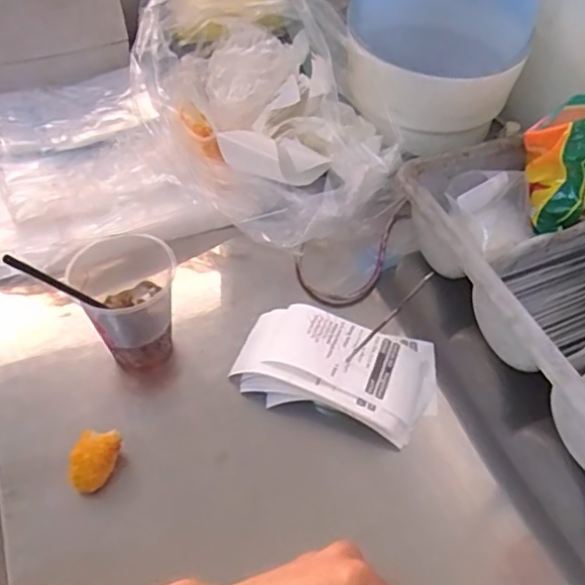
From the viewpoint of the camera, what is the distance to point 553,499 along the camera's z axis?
1.810ft

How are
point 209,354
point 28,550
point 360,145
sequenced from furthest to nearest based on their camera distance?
1. point 360,145
2. point 209,354
3. point 28,550

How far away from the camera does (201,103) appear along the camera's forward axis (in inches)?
26.40

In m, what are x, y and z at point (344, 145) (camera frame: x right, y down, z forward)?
(0.060, -0.168, 0.666)

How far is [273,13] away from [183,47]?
118 millimetres

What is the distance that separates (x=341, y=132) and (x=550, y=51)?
318mm

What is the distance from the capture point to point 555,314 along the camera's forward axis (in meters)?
0.58

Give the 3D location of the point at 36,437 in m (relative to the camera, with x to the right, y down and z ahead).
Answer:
(-0.223, 0.126, 0.533)

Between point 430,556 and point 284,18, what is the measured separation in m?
0.62

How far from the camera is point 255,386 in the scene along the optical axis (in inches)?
21.17

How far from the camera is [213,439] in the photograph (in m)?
0.54

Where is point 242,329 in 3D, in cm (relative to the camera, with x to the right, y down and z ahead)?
(-5.0, 3.6, 59.8)

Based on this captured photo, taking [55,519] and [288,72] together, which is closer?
[55,519]

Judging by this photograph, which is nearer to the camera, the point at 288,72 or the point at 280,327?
the point at 280,327

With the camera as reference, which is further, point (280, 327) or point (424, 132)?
point (424, 132)

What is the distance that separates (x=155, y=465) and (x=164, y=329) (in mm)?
119

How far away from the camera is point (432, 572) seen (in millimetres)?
486

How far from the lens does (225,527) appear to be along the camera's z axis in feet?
1.70

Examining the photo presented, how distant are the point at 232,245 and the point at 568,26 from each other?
19.78 inches

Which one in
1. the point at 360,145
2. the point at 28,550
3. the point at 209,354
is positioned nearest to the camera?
the point at 28,550

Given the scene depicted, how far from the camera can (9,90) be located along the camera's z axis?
30.58 inches

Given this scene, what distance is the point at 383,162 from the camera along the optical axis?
67.6cm

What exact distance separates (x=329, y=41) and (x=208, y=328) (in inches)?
14.58
